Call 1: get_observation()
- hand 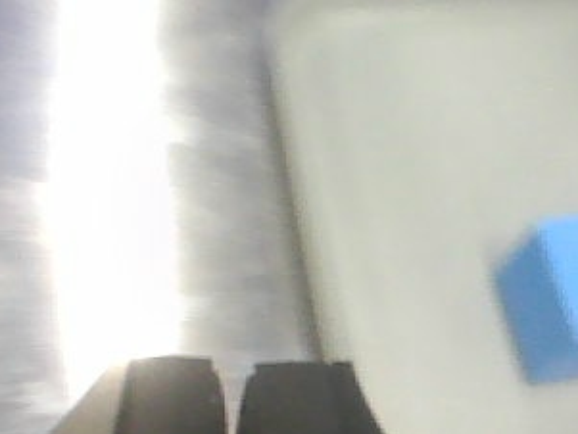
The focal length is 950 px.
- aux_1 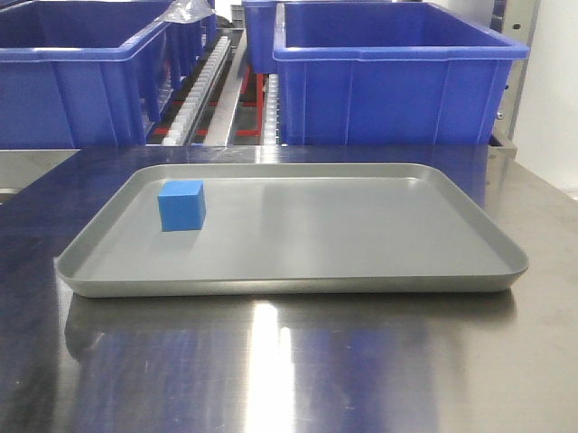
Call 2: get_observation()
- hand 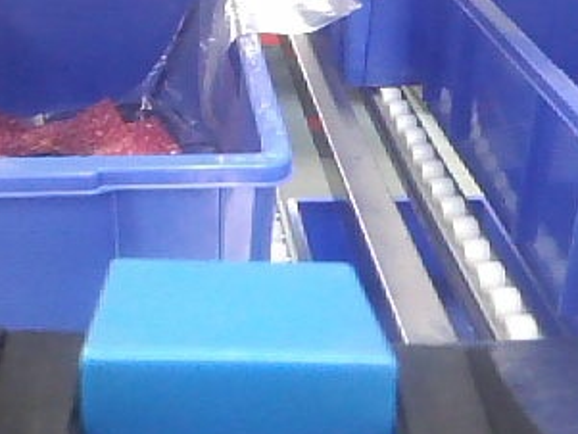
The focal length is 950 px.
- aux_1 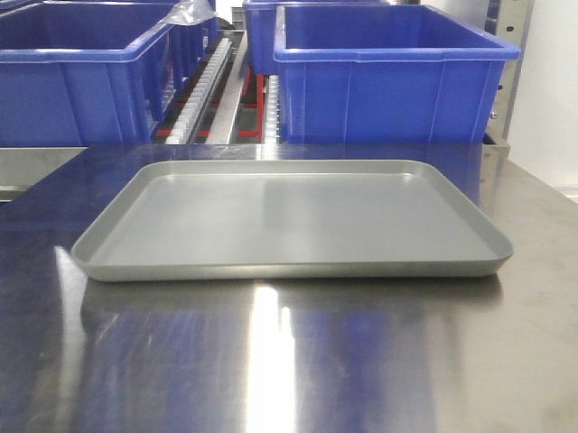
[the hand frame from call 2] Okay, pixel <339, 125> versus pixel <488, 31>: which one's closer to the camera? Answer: The closer one is pixel <488, 31>.
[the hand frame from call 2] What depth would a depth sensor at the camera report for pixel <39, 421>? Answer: Estimated at 96 millimetres.
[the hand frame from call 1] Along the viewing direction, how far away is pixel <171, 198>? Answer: Maybe 279 millimetres.
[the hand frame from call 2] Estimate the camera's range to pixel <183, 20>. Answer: I'd say 954 millimetres.
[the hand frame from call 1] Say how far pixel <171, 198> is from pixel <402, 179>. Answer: Approximately 70 millimetres.
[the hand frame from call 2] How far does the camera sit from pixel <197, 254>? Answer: The depth is 592 millimetres.
